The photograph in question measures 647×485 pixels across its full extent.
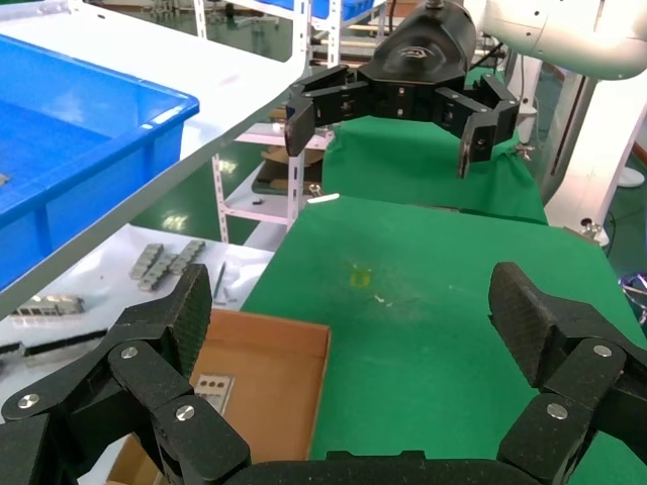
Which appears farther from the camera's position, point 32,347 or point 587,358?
point 32,347

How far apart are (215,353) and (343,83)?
1.344 feet

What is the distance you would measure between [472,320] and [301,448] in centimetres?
32.9

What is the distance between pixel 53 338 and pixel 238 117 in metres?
0.529

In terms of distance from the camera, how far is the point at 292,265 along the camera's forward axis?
768 millimetres

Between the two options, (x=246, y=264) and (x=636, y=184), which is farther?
(x=636, y=184)

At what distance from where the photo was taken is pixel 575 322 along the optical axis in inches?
4.70

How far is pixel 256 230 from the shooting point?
2070mm

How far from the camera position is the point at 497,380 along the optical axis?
580 mm

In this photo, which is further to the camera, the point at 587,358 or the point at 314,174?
the point at 314,174

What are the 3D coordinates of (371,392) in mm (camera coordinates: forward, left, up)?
(559, -61, -192)

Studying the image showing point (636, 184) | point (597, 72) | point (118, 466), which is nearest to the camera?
point (118, 466)

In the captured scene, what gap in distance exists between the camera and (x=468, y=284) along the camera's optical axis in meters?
0.745

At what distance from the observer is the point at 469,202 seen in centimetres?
143.6

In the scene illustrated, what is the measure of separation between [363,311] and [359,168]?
0.833 metres

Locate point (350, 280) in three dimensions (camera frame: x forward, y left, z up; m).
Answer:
(0.744, -0.045, -0.064)

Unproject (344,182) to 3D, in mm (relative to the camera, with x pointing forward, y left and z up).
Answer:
(1426, -67, 194)

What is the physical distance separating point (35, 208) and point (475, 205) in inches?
53.11

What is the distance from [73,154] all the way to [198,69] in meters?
0.341

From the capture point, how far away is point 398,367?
1.946 ft

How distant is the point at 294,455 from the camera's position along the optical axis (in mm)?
486

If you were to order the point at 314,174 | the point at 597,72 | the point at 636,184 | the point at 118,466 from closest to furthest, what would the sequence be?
1. the point at 118,466
2. the point at 597,72
3. the point at 314,174
4. the point at 636,184

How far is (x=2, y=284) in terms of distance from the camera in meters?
0.272
